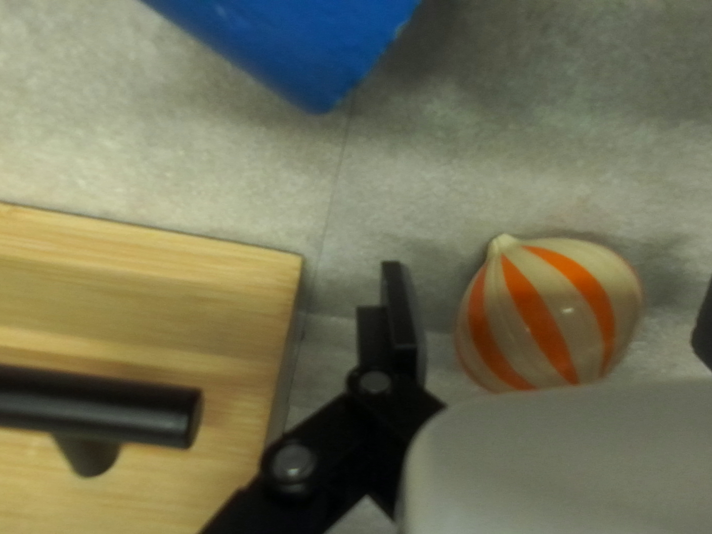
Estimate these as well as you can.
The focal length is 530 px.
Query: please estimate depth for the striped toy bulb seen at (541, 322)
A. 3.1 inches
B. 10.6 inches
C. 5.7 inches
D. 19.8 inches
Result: C.
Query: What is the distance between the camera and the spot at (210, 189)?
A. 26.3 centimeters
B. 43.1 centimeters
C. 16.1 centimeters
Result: C.
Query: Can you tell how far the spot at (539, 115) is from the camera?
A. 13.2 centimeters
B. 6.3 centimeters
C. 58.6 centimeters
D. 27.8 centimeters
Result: A.
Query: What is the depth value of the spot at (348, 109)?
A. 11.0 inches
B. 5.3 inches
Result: B.
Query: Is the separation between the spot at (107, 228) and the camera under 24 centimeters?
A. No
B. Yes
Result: B.
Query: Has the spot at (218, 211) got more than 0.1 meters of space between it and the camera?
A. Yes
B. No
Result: A.
